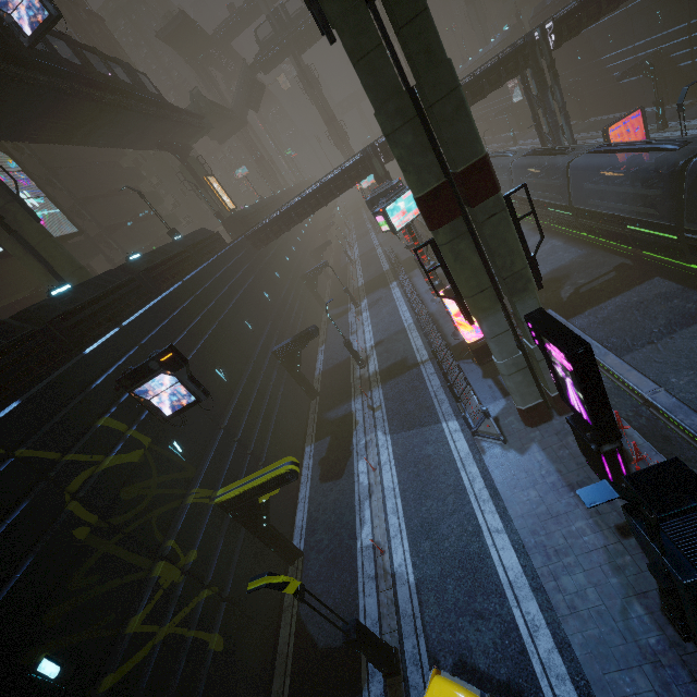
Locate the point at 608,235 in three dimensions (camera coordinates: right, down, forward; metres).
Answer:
(15.57, -6.76, 20.89)

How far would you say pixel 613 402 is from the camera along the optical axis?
1386cm

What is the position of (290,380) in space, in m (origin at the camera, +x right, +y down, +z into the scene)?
(-4.11, 2.27, 24.58)

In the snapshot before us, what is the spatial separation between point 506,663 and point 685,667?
3.79 m

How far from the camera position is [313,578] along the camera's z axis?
14.3 m

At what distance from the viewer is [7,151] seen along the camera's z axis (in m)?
25.8

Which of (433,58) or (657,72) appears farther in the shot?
(657,72)

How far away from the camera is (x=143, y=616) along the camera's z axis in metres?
9.45

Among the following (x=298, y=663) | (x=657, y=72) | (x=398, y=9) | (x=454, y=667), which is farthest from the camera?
(x=657, y=72)

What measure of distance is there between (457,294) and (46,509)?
13.0 m

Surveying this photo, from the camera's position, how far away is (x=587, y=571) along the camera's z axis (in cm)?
973

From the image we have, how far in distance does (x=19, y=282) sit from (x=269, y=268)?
17276 mm

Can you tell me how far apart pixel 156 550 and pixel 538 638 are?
11.2 m

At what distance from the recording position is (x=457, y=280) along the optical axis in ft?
37.2

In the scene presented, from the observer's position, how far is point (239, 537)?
13914 millimetres

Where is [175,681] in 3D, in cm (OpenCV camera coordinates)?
(-467, 901, 944)

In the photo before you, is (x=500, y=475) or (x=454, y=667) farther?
(x=500, y=475)

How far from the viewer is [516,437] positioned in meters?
14.2

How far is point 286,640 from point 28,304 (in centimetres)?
2595

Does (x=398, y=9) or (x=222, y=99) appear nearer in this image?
(x=398, y=9)

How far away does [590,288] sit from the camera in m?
20.5

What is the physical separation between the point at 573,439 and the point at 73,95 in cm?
3114

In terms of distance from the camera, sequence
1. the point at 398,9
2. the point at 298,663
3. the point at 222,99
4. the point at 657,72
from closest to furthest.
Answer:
the point at 398,9, the point at 298,663, the point at 657,72, the point at 222,99
